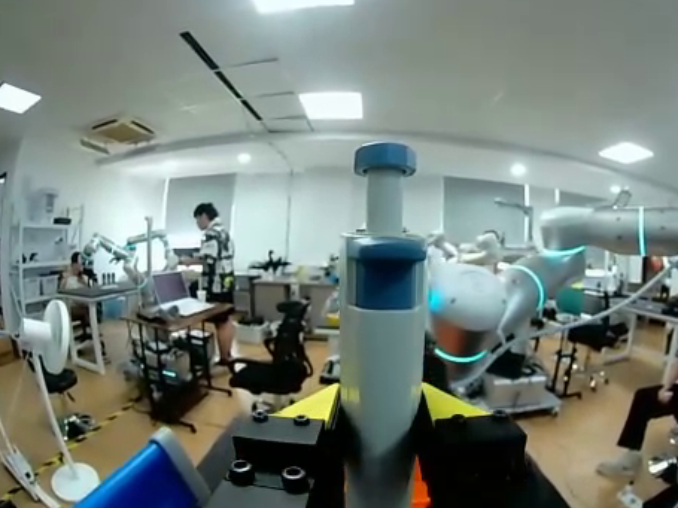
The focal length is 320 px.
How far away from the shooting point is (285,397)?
2.213 metres

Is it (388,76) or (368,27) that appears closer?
(368,27)

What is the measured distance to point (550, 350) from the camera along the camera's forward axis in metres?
2.990

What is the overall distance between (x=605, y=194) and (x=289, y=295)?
6.201 meters

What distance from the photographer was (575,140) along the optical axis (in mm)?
2876

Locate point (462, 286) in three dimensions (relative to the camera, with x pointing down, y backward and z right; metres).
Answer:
(0.039, -0.358, 0.148)

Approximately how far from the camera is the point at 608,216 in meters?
0.463

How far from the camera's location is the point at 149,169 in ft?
15.348

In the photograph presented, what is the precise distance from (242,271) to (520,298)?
5003 mm

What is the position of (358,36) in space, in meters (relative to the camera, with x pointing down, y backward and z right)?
(-1.493, -1.794, 0.084)

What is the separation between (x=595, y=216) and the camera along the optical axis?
1.609ft

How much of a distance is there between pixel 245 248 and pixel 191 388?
329.9cm

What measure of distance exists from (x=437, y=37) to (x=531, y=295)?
6.573 feet

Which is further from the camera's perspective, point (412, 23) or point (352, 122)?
point (352, 122)

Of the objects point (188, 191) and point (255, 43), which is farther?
point (188, 191)

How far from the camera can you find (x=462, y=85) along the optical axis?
2.319 metres

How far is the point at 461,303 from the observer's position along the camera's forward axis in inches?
13.71

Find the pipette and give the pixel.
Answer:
[380, 328]
